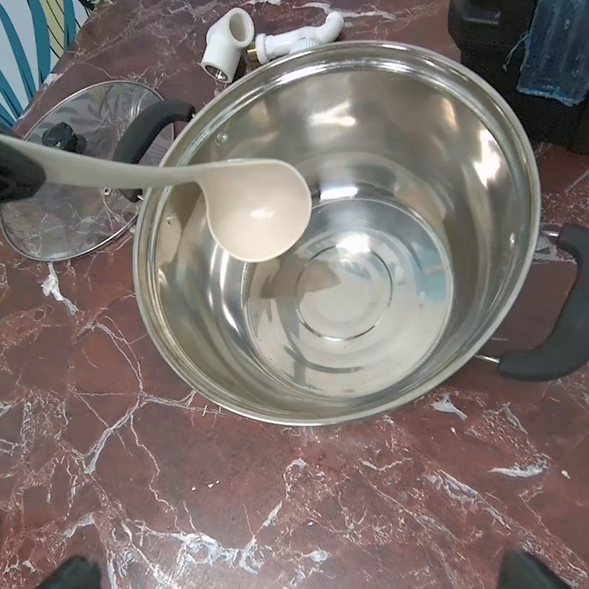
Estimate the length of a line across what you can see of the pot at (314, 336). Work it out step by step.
Actual size ≈ 25.2 cm
Opposite edges: (171, 366), (503, 100)
Size in pixels = √((503 - 171)² + (366 - 100)²) = 425 px
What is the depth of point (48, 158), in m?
0.183
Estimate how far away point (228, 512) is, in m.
0.344
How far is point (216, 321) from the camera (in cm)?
35.1
